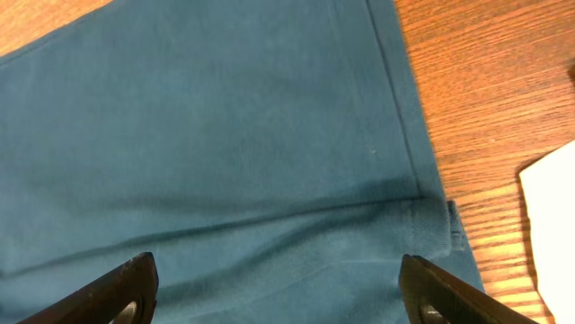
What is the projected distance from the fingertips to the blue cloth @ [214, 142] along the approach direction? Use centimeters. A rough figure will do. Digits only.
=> 12
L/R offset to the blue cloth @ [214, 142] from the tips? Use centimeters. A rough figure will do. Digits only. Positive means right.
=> -5
